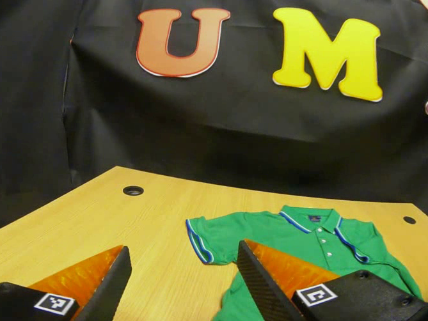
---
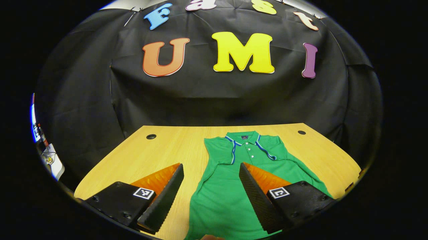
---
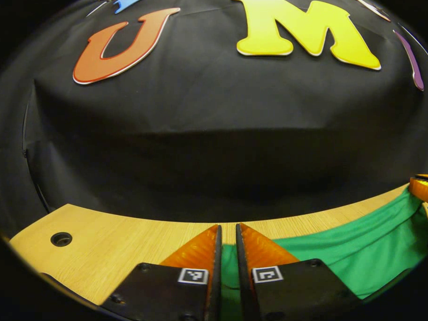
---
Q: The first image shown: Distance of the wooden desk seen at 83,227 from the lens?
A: About 32.2 cm.
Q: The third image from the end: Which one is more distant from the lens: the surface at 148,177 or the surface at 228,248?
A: The surface at 148,177.
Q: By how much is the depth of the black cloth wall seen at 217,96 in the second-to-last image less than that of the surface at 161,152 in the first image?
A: 14.8 cm.
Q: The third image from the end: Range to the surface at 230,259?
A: About 31.6 cm.
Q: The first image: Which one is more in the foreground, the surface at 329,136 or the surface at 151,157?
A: The surface at 329,136.
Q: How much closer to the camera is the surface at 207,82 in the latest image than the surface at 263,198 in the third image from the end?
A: 32.3 cm.
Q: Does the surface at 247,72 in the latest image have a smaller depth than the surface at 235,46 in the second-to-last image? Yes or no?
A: Yes.
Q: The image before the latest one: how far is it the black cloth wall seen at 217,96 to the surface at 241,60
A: About 26.2 cm.
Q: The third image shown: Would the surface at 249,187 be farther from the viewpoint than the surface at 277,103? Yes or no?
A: Yes.
